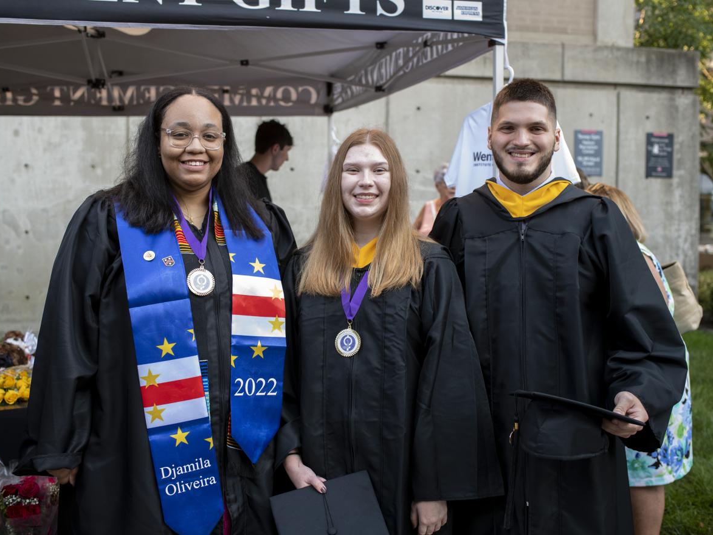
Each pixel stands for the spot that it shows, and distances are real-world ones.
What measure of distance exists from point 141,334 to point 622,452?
68.3 inches

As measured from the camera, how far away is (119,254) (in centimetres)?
230

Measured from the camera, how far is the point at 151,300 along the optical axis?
224 centimetres

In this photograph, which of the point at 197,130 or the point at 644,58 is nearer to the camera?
the point at 197,130

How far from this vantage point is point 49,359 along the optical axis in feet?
7.23

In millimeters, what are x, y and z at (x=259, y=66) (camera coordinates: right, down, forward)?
(-712, -1480, 5050)

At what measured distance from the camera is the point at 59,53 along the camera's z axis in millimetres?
5050

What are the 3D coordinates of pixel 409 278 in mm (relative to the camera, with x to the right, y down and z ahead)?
(183, 36, 2348)

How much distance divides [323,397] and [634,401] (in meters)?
1.00

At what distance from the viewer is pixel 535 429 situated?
7.16ft

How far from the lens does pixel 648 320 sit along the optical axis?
7.51ft

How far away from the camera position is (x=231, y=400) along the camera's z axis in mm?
2322

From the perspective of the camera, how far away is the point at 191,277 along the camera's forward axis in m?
2.31

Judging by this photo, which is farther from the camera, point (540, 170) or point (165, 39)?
point (165, 39)

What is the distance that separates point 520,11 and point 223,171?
26.3 feet

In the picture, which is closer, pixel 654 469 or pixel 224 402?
pixel 224 402

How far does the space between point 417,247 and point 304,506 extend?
96 cm

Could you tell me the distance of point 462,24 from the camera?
323 cm

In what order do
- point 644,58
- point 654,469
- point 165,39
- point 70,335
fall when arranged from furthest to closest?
point 644,58
point 165,39
point 654,469
point 70,335

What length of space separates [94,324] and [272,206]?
0.84 m

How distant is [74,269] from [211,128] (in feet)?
2.14

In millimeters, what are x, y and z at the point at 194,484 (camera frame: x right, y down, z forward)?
(-539, 719, 2275)

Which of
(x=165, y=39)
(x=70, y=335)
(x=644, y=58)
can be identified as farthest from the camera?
(x=644, y=58)
